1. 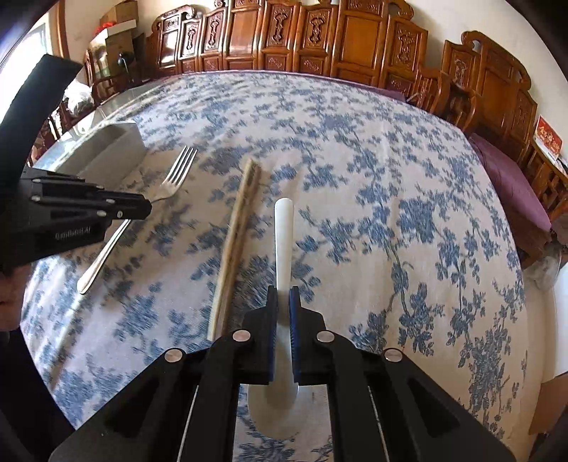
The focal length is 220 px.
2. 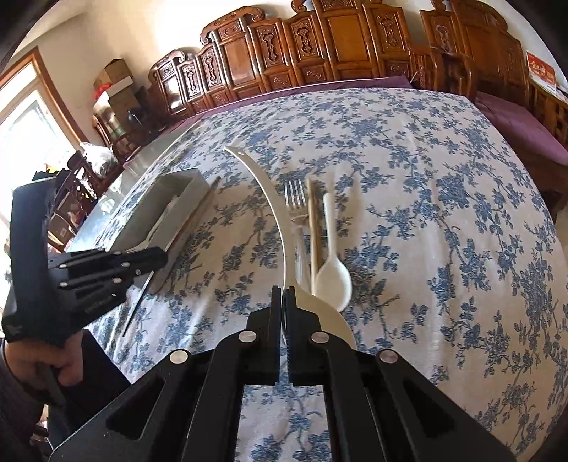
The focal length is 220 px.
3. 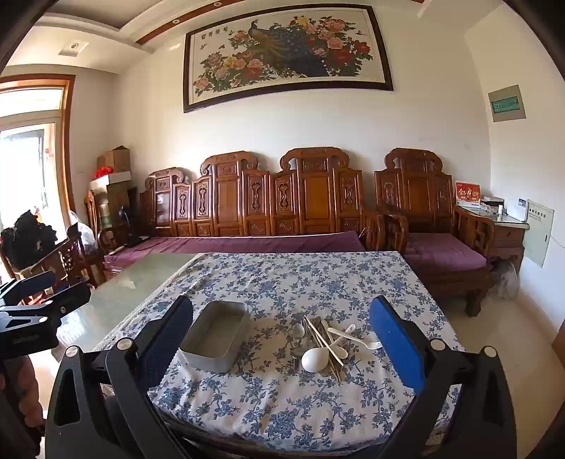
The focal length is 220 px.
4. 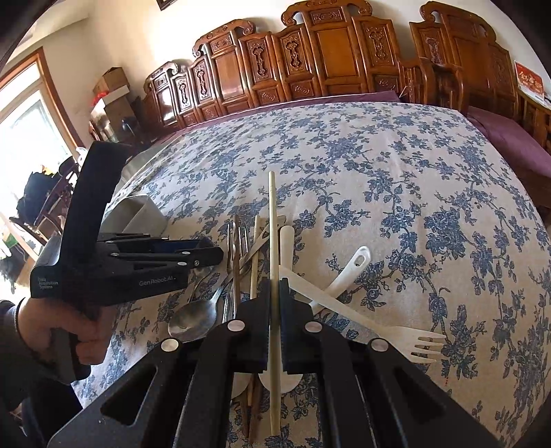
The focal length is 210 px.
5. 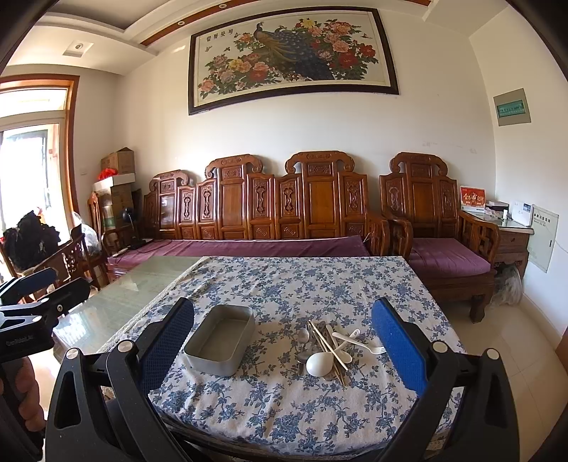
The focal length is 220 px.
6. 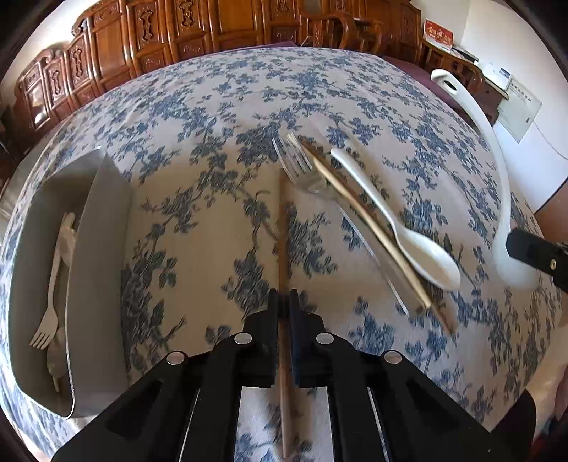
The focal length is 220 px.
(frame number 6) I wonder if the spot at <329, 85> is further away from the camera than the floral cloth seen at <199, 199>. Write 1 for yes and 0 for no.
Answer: 1
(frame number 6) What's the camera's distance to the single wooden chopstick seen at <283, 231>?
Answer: Depth: 153 mm.
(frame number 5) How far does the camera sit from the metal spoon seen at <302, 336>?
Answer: 522 mm or so.
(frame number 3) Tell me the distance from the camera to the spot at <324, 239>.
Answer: The depth is 1451 mm.
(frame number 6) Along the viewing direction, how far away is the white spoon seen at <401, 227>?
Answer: Approximately 151 mm.
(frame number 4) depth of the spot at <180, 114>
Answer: 1439 mm from the camera.
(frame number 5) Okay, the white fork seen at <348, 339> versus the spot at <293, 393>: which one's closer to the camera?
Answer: The spot at <293, 393> is closer to the camera.
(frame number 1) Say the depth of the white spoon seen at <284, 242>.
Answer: I'd estimate 150 mm.
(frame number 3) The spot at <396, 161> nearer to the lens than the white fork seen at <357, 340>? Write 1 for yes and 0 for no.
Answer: 0
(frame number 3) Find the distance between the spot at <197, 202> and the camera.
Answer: That's 1791 mm.
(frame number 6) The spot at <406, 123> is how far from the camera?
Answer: Somewhere near 234 mm.
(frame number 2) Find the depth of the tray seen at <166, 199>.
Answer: Around 384 mm.
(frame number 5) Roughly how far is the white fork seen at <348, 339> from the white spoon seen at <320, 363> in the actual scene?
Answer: Best guess: 116 mm.
